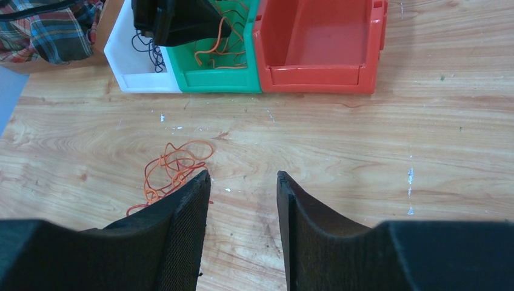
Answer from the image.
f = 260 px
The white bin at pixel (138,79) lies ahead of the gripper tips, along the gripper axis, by twenty-four centimetres.
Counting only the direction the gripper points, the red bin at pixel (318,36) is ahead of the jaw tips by twenty-three centimetres.
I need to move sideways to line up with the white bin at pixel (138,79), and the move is seventeen centimetres left.
